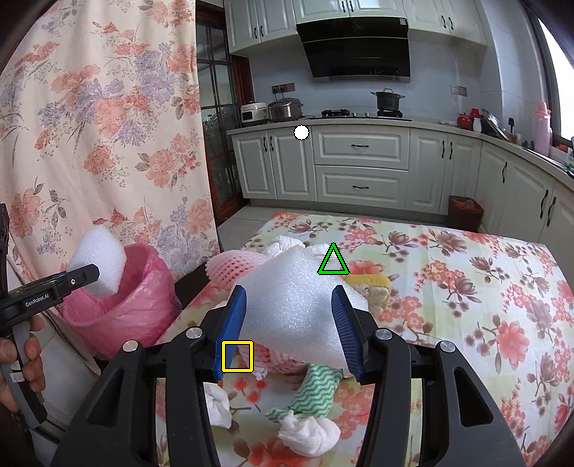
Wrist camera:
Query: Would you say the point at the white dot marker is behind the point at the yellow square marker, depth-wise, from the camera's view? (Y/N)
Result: Y
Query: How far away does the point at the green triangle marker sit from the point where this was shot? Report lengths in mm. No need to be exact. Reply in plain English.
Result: Relative to the camera, the point at the green triangle marker sits at a depth of 389 millimeters.
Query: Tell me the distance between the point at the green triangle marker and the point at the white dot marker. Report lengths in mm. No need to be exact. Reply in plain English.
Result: The direct distance between the point at the green triangle marker and the point at the white dot marker works out to 1452 millimeters.
